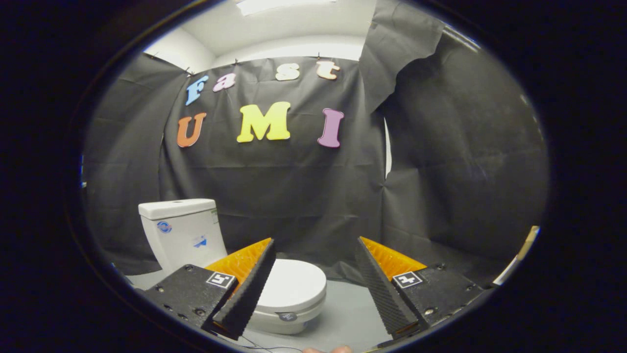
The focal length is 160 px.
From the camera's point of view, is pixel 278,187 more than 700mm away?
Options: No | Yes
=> Yes
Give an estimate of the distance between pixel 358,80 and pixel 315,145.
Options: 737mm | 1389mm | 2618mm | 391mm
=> 737mm
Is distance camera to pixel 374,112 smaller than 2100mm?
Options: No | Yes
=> Yes
